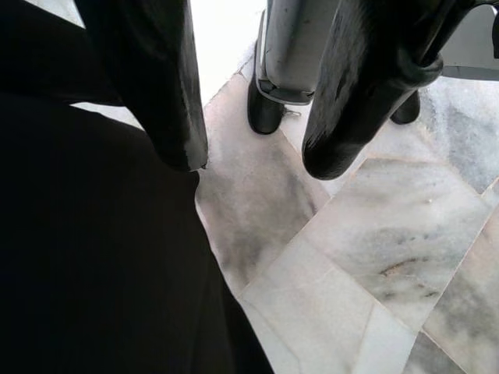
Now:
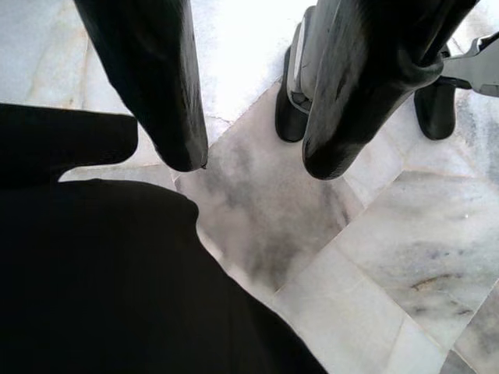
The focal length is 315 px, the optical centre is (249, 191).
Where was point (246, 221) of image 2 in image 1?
[212, 216]
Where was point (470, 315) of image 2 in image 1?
[437, 296]
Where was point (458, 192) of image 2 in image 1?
[421, 177]
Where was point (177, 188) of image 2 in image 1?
hidden
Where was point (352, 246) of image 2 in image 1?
[320, 236]
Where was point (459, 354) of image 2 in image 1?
[428, 335]
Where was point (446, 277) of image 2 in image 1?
[413, 262]
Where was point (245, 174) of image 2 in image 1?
[209, 169]
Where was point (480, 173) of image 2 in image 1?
[441, 158]
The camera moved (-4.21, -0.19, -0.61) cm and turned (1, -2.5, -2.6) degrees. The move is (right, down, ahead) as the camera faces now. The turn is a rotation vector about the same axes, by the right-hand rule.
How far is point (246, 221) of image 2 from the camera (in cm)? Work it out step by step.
Same point in image 1: (212, 216)
Lens distortion: small
With the camera's turn undone = (212, 216) rotated by (-1, 2.5, 2.6) degrees = (225, 220)
Disparity in x = 225 - 246 = -21 px
Pixels from centre = 225 - 249 = -24 px
Depth = (focal length × move right - pixels from centre × move ahead) / disparity = (315 × (-4.21) - (-24) × (-0.61)) / (-21) = (-1326.15 - 14.64) / (-21) = -1340.79 / (-21) = 63.8 cm
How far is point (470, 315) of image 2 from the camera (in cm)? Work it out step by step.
Same point in image 1: (437, 296)
Lens distortion: small
With the camera's turn undone = (437, 296) rotated by (-1, 2.5, 2.6) degrees = (452, 314)
Disparity in x = 452 - 470 = -18 px
Pixels from centre = 452 - 249 = 203 px
Depth = (focal length × move right - pixels from centre × move ahead) / disparity = (315 × (-4.21) - 203 × (-0.61)) / (-18) = (-1326.15 - (-123.83)) / (-18) = -1202.32 / (-18) = 66.8 cm
